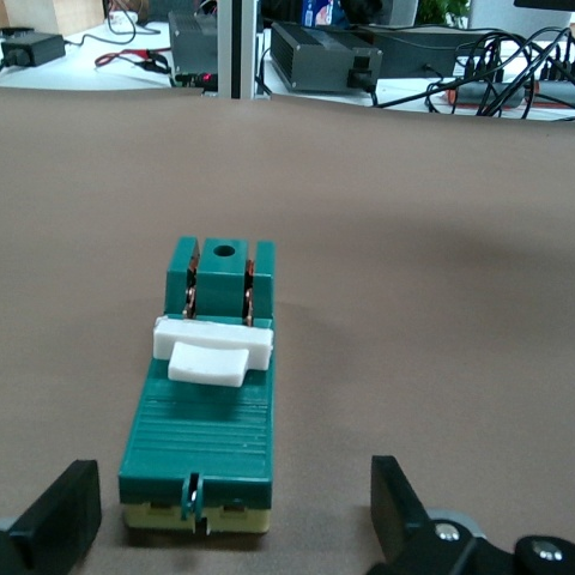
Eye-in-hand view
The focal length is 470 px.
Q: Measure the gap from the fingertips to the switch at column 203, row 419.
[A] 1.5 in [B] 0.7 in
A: A
